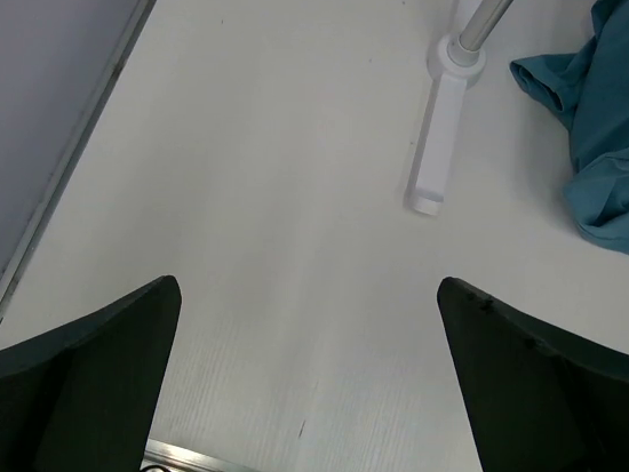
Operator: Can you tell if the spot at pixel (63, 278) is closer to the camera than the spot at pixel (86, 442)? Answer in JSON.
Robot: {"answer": false}
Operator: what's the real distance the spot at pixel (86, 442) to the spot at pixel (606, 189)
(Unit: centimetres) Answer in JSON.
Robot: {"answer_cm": 47.5}
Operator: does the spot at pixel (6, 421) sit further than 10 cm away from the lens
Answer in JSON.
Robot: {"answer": false}
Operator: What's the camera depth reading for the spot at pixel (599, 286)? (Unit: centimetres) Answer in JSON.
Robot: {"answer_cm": 44.0}
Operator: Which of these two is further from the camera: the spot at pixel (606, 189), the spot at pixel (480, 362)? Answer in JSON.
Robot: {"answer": "spot at pixel (606, 189)"}
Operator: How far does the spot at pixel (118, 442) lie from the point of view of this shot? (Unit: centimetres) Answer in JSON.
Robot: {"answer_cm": 10.4}
